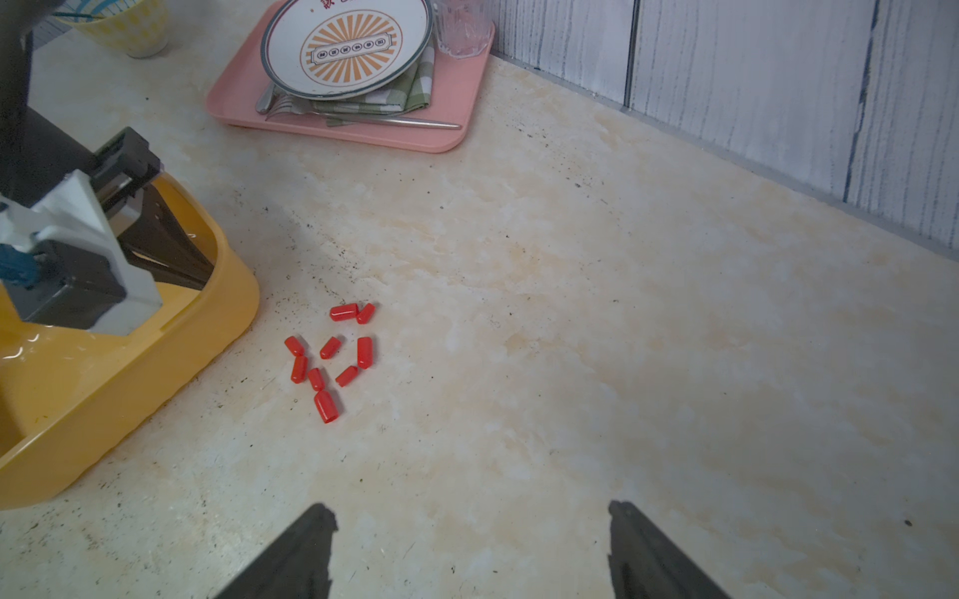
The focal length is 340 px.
finger-to-pink tray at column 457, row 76 gap (metres) = 0.433
alignment offset from the gripper axis to the green checked cloth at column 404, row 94 (metres; use signs: + is left and down) = +0.078, -0.125
the shallow yellow plastic storage box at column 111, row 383 lateral position vs fingertips (metres; count left as positive) = +0.234
the green checked cloth along-axis offset from the jaw tips (metres) = 0.362
the shallow yellow plastic storage box forward distance from tips along the gripper's pointing direction (metres) = 0.110
